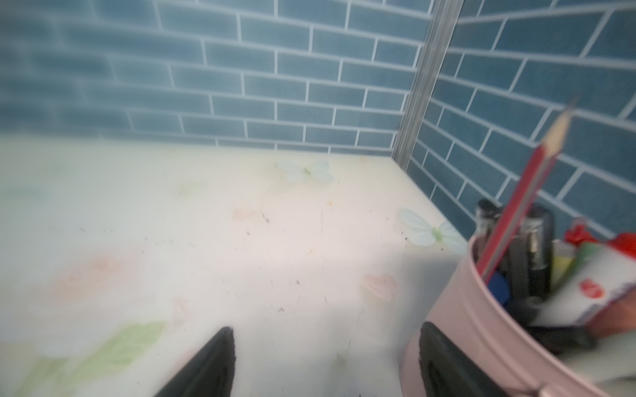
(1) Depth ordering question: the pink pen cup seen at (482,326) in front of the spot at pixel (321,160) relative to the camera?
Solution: yes
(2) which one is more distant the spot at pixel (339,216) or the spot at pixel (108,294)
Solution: the spot at pixel (339,216)
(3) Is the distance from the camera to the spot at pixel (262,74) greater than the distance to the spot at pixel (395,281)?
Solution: yes
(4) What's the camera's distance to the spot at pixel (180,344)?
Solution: 177 mm
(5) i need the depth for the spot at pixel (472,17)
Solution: 373 mm
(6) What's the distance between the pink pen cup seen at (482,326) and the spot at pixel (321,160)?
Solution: 414 mm
